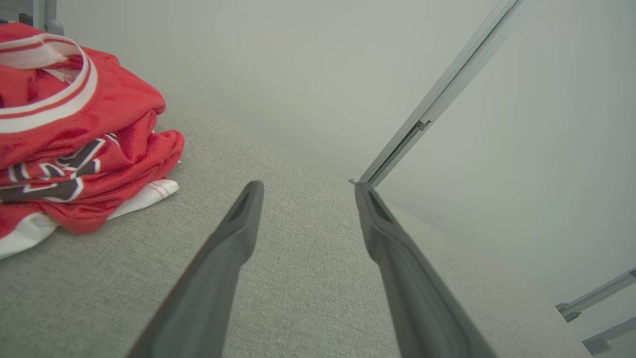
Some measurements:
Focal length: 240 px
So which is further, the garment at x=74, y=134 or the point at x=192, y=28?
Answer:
The point at x=192, y=28.
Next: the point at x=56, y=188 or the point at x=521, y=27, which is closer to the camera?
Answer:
The point at x=56, y=188.
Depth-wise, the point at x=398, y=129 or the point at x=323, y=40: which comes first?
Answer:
The point at x=323, y=40.
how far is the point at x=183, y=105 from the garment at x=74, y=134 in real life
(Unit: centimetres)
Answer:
Roughly 25.8 centimetres.
